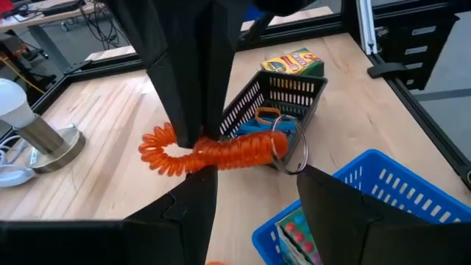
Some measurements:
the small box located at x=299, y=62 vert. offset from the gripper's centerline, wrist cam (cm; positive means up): +3.0
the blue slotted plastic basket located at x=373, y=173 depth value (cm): 24.3
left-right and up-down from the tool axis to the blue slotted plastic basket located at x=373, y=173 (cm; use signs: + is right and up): +12.9, -6.5
